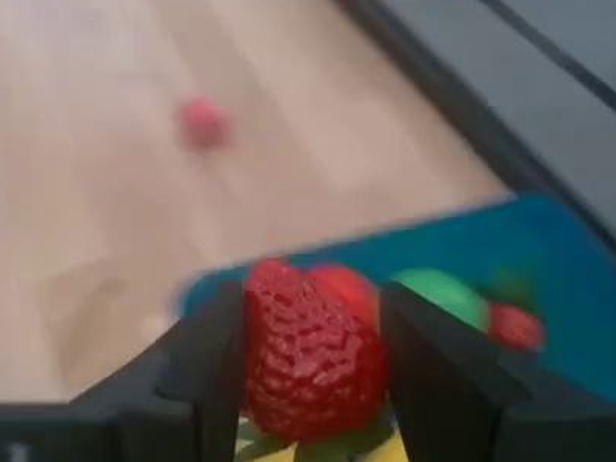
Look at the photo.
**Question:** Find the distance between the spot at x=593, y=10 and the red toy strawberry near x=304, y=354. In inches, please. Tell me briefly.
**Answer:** Estimated: 90.8 in.

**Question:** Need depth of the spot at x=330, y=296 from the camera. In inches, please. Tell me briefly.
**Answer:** Around 4.0 in.

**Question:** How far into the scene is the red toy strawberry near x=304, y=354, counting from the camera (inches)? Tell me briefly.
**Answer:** Roughly 3.7 in.

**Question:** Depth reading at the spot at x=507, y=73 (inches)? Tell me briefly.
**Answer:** Somewhere near 66.9 in.

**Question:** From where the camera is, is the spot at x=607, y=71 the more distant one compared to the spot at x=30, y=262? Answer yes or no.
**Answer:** yes

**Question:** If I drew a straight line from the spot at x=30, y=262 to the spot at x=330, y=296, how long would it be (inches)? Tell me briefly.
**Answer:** It's about 9.9 in.

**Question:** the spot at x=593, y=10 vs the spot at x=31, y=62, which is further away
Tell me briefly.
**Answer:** It's the spot at x=593, y=10.

